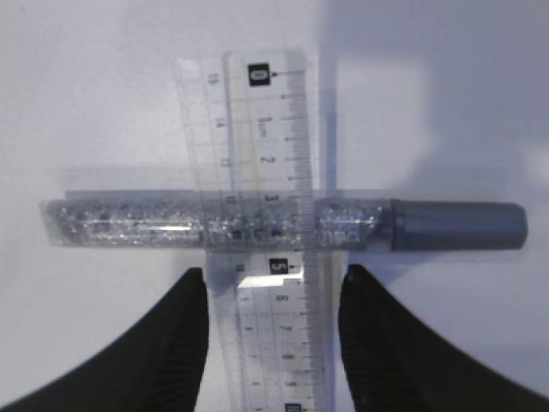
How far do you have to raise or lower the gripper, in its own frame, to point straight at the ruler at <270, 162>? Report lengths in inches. 1.3 in up.
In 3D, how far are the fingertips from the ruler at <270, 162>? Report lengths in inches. 1.3 in.
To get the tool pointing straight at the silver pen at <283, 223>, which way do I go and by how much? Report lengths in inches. 0.1 in to the right, 0.7 in up.
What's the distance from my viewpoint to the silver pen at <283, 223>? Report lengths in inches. 4.6 in.
